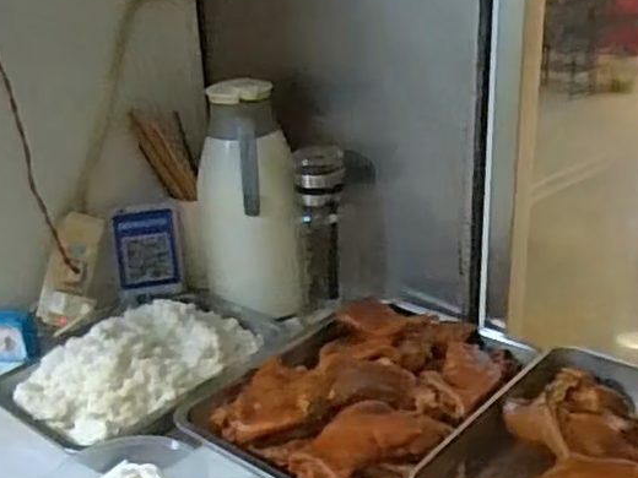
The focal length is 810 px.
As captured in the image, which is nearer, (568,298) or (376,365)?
(376,365)

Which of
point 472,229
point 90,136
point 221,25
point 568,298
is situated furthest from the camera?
point 568,298

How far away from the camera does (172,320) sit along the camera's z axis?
0.93 m

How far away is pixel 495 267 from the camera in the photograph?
0.91 metres

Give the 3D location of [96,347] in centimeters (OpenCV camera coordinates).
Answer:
(-23.9, 11.6, 84.9)

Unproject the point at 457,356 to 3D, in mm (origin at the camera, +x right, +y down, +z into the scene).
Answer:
(143, 123, 842)

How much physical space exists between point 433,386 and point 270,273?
30.3 cm

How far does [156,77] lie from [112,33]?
81 mm

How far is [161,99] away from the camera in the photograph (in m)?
1.07

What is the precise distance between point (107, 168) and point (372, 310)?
384 mm

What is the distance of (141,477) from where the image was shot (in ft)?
2.27

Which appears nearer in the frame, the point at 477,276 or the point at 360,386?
the point at 360,386

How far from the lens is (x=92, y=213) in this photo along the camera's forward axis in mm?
1021

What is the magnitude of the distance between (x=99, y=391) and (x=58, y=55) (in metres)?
0.41

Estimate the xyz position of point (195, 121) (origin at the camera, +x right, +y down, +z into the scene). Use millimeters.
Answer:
(-170, -159, 1105)

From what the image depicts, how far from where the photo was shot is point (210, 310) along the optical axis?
100.8 centimetres

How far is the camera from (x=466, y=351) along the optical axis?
2.811 ft

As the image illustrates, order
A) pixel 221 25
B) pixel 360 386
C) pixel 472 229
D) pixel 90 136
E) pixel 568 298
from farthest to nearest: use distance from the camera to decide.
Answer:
pixel 568 298 > pixel 221 25 > pixel 90 136 > pixel 472 229 > pixel 360 386

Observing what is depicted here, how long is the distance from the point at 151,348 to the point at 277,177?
25.2 centimetres

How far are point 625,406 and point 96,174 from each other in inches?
26.46

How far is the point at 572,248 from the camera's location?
1268 millimetres

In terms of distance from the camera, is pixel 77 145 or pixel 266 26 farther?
pixel 266 26

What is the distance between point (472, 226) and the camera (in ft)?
3.00
